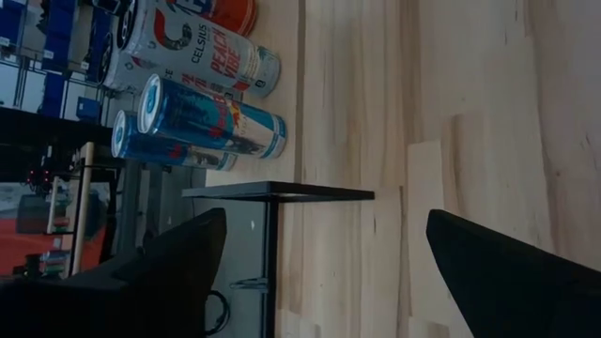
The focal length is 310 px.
[request] Say the move that gets the fingers lined up with the white can at x=170, y=38. Report lengths in mm.
[reply] 125 to the left, 75 up
[request] Measured only along the gripper's pointing direction, how far away from the fingertips is the white can at x=170, y=38 (mm)?
[reply] 187
